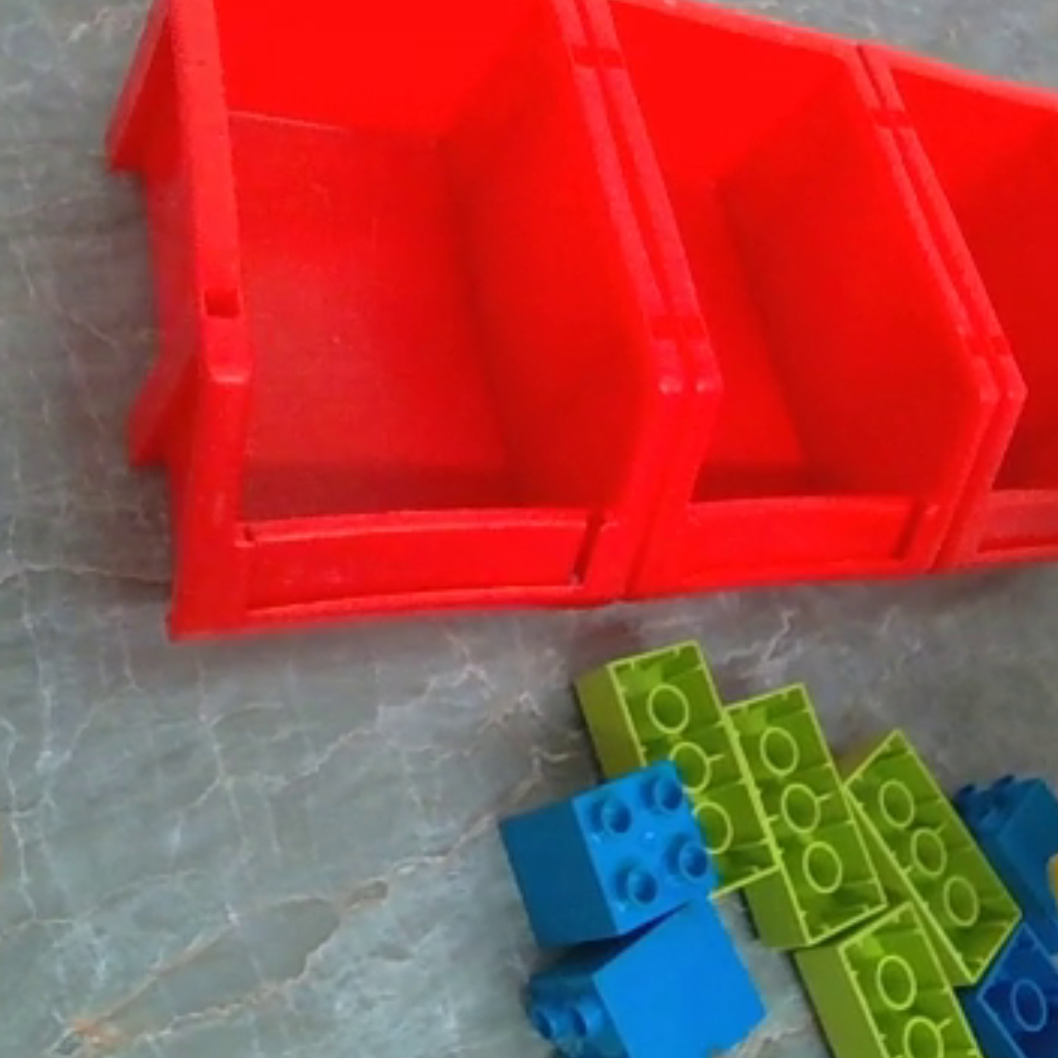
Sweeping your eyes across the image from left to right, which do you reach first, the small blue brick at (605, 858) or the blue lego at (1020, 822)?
The small blue brick
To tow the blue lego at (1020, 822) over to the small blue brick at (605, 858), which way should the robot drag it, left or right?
Left
